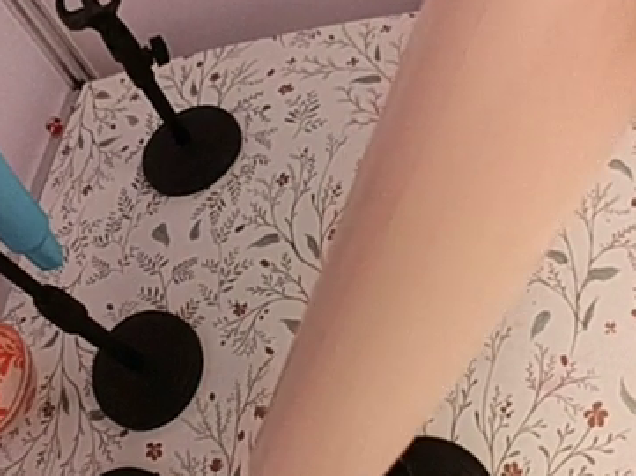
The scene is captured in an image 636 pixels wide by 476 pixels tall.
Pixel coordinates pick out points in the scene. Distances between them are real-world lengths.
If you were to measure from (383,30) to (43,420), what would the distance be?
55.0 centimetres

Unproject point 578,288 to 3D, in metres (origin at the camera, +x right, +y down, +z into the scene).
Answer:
(0.203, 0.038, 0.438)

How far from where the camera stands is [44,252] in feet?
1.14

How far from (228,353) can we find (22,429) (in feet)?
0.76

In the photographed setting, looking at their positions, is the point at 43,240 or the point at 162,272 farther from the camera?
the point at 162,272

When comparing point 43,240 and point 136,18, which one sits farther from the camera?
point 136,18

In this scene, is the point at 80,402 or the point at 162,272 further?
the point at 162,272

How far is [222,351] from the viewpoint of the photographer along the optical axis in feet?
1.64

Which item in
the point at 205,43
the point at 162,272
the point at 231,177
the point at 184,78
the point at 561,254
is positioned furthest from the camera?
the point at 205,43

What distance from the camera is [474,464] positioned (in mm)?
386

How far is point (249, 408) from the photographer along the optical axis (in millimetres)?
466

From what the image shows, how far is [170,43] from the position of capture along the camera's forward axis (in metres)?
0.79

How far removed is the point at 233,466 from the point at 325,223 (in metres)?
0.23

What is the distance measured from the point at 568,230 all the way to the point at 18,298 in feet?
1.84

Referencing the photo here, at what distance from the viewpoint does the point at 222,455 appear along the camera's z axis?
451 millimetres

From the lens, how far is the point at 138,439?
0.48 m

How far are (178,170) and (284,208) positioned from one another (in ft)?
0.44

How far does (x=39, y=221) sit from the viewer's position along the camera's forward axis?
1.083ft

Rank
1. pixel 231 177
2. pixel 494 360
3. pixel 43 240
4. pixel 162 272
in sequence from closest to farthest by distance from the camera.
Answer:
pixel 43 240, pixel 494 360, pixel 162 272, pixel 231 177

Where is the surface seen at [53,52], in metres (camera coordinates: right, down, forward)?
(-0.378, -0.266, 0.777)

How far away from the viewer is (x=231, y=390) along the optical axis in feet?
1.57

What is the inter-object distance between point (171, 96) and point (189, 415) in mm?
400

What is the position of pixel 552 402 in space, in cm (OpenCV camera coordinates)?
(16.9, 11.8, 39.9)
